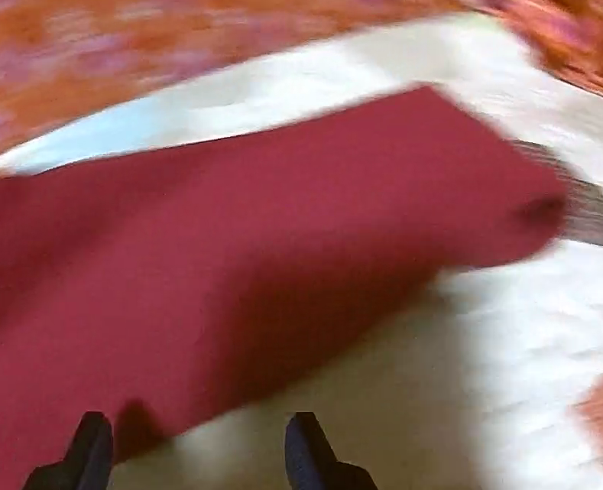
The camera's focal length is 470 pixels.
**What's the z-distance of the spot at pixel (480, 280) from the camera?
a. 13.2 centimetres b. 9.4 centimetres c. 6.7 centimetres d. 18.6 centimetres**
d.

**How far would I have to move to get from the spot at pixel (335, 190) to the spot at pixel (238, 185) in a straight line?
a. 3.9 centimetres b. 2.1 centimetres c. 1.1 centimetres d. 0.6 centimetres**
a.

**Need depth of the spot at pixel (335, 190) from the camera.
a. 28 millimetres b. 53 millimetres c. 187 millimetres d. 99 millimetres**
c.

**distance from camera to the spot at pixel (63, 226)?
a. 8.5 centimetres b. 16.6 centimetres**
b.

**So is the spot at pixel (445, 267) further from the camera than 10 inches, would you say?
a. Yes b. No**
b.

